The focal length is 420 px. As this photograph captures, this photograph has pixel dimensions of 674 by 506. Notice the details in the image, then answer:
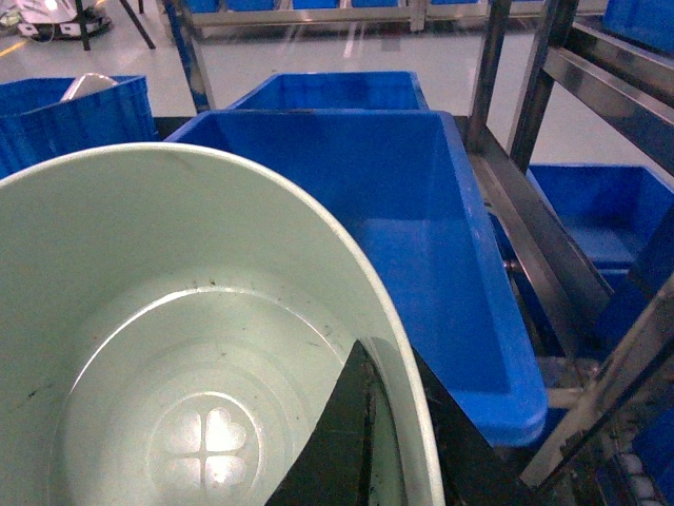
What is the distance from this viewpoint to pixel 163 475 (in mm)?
104

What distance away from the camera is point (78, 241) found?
103mm

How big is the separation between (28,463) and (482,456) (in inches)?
4.33

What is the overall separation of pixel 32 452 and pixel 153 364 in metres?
0.034

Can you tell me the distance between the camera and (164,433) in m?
0.109

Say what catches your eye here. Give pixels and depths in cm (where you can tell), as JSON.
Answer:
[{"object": "green bowl", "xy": [159, 349], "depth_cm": 11.6}, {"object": "large blue bin", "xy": [400, 190]}]

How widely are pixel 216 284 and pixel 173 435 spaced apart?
1.60 inches

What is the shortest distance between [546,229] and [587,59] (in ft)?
1.177

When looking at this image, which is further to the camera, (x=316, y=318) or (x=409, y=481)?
(x=316, y=318)

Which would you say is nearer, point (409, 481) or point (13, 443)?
point (409, 481)

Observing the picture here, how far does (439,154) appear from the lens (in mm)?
545

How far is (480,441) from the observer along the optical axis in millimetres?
68

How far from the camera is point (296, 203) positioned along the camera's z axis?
8.0 centimetres

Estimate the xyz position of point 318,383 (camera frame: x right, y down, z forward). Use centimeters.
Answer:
(-0.7, 3.1, 10.5)

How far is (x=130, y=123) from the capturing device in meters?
0.964

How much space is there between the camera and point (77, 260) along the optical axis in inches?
4.18

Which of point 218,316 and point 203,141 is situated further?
point 203,141

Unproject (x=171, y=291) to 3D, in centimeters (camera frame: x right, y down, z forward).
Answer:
(-4.9, 0.9, 11.8)
